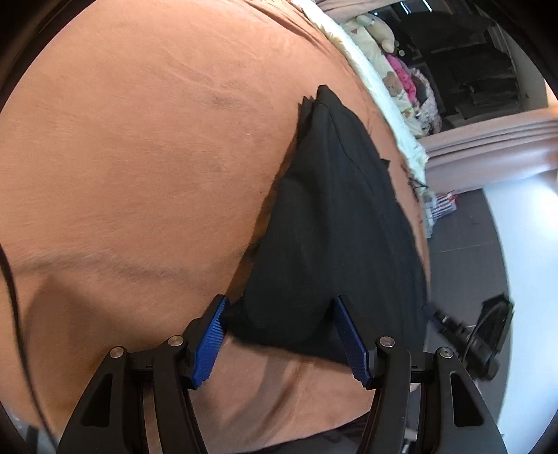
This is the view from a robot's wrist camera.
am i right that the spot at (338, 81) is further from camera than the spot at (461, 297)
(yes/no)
no
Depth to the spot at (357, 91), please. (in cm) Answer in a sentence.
The distance from the camera to the spot at (357, 91) is 58.5 centimeters.
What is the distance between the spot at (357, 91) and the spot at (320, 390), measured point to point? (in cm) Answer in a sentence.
The distance separating the spot at (357, 91) and the spot at (320, 390) is roughly 81.0 centimeters.
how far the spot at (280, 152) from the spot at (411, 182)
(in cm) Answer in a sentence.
The distance of the spot at (280, 152) from the spot at (411, 182) is about 92.3 centimeters.
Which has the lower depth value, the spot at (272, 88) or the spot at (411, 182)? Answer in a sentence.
Between the spot at (272, 88) and the spot at (411, 182), the one more in the foreground is the spot at (272, 88).
